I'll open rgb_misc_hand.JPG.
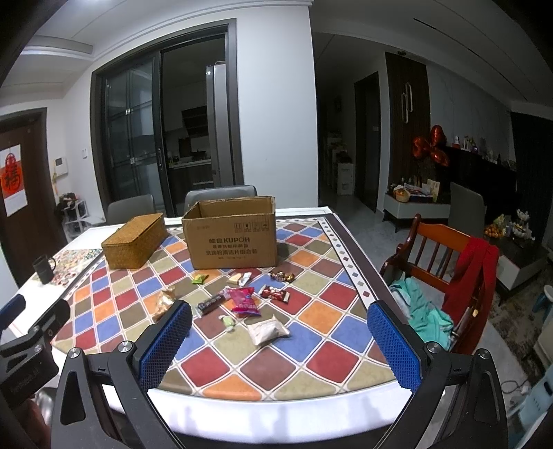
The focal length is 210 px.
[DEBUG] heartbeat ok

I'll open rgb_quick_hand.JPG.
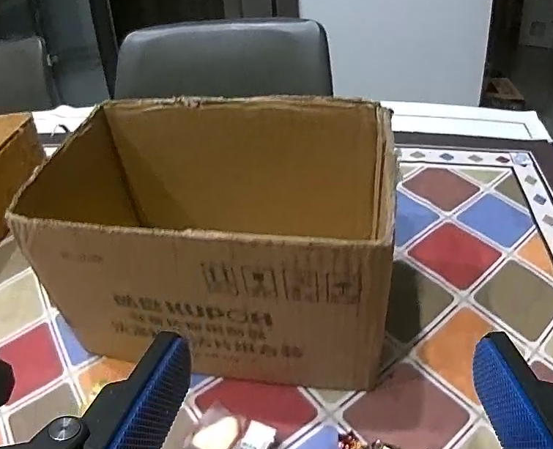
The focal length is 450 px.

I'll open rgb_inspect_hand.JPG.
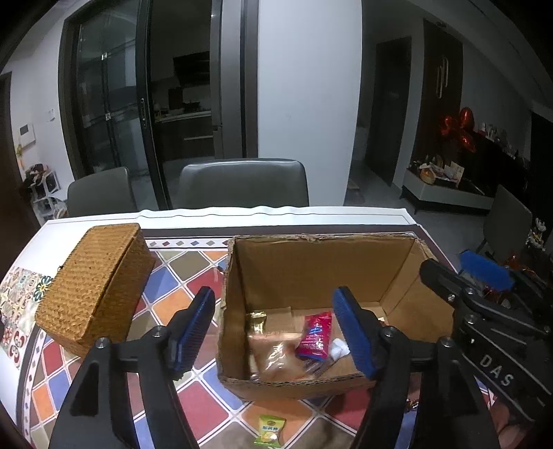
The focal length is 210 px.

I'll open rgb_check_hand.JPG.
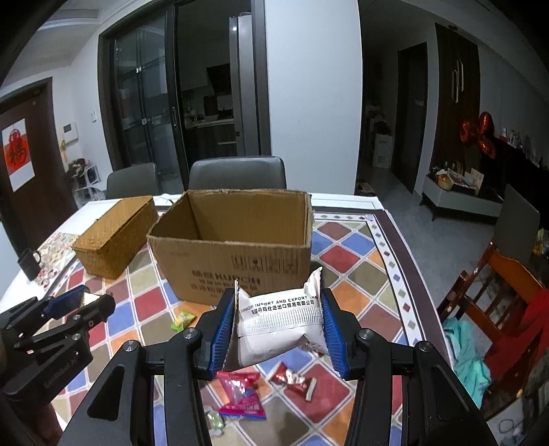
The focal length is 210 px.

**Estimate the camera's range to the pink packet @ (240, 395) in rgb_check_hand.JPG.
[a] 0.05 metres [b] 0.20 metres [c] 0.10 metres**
b

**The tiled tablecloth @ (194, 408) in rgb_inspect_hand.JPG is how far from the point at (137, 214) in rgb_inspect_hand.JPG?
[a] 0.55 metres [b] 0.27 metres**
a

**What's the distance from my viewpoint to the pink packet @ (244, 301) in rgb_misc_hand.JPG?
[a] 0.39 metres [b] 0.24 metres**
a

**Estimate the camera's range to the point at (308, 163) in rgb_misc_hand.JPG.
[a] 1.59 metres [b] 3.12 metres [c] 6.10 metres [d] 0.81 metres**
a

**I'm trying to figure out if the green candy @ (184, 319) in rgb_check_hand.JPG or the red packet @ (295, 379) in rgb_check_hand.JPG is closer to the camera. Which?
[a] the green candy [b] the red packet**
b

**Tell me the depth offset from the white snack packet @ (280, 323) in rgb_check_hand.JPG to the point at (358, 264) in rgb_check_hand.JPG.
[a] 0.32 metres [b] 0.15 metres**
a

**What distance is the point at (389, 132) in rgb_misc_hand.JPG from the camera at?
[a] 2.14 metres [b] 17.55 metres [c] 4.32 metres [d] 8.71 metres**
a

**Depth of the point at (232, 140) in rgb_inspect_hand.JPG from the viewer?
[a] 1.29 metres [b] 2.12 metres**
a

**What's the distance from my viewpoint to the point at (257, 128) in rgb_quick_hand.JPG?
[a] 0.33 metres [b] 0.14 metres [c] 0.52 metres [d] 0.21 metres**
a

